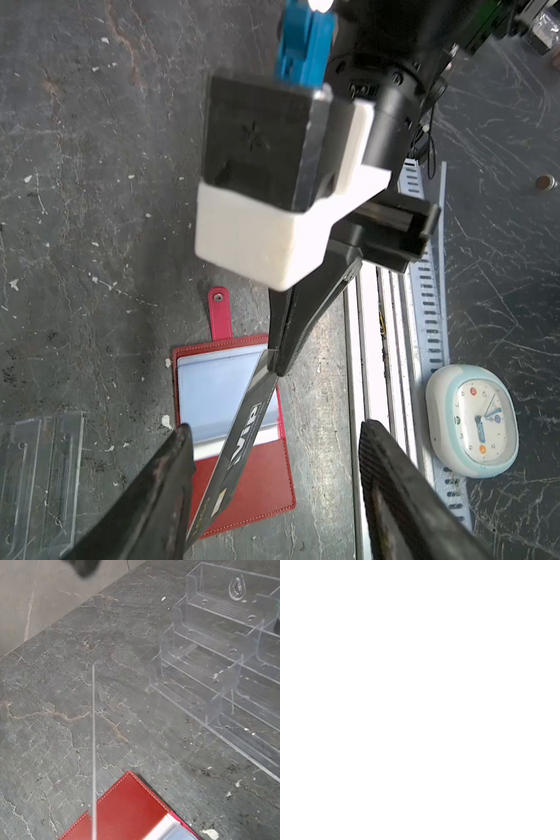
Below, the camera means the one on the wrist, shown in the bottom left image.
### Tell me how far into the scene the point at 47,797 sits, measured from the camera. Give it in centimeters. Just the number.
31.2

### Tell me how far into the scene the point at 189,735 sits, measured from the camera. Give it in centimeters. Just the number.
32.4

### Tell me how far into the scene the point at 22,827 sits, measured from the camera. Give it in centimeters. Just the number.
29.4

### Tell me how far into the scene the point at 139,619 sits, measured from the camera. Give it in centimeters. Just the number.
50.0

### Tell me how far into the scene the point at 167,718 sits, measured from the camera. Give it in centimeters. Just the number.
34.8

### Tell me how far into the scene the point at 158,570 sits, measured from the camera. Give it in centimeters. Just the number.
59.2

